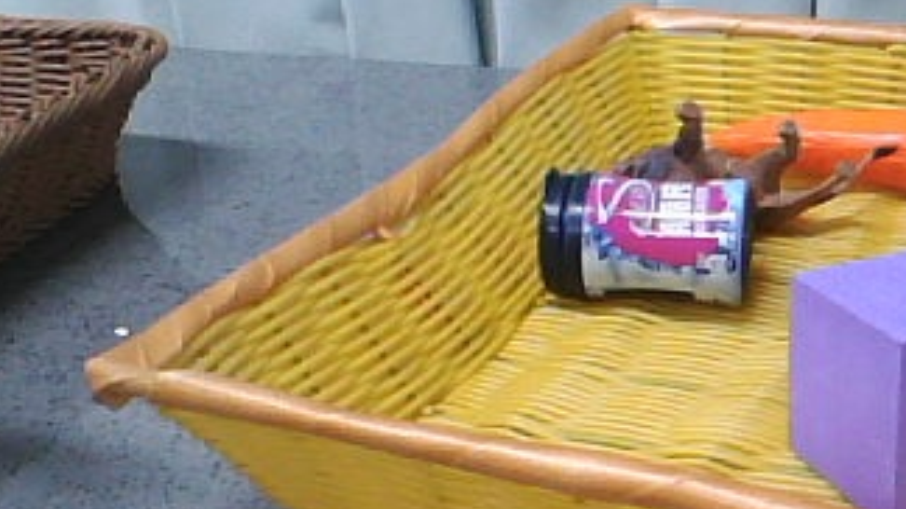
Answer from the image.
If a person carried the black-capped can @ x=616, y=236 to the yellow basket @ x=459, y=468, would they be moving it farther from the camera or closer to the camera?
closer
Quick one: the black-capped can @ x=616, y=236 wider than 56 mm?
no
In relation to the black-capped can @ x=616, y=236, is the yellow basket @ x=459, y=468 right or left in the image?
left
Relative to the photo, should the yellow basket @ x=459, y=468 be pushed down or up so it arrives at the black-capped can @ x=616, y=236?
up
